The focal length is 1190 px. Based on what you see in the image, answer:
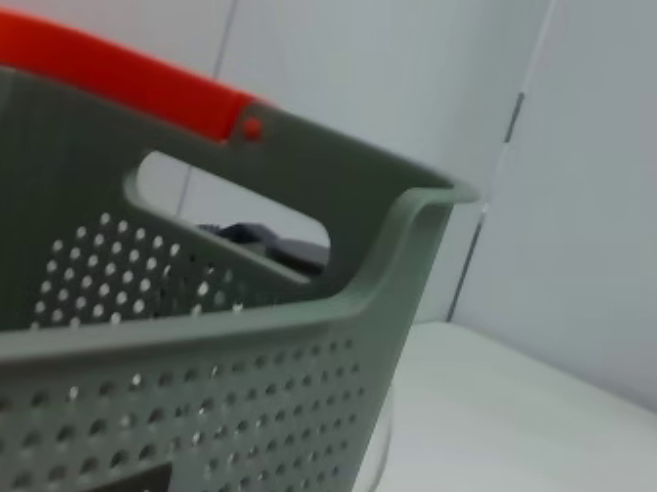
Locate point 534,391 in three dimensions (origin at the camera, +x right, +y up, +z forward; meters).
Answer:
(0.158, -0.112, 0.907)

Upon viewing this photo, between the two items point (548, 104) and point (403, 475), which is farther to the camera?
point (548, 104)

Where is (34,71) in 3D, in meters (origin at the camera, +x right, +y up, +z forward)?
(-0.132, 0.079, 0.546)

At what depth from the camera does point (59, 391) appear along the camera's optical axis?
0.278 meters

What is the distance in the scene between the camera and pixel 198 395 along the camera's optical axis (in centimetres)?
32.2

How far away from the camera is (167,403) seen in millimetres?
313

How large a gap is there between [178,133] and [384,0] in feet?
1.006

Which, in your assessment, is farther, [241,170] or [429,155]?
[429,155]

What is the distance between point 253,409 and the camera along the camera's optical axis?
0.350 meters

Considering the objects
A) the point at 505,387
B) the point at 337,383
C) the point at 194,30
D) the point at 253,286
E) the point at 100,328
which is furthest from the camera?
the point at 505,387

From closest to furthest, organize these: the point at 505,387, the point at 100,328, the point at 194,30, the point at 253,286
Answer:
the point at 100,328 → the point at 253,286 → the point at 194,30 → the point at 505,387

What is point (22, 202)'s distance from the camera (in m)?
0.553

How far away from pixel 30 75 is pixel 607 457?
0.470 m

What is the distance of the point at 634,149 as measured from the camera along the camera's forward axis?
37.47 inches

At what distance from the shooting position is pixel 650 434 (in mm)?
882

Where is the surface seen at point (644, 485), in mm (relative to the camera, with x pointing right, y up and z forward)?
(207, -157, 773)

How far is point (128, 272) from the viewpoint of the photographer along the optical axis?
538mm

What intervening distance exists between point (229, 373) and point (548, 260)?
0.697 meters

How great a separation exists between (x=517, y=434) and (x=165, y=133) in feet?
1.248

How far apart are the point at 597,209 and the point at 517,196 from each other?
2.79 inches

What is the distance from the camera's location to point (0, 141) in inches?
21.56

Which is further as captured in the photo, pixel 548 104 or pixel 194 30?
pixel 548 104

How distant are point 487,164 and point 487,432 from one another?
287 millimetres
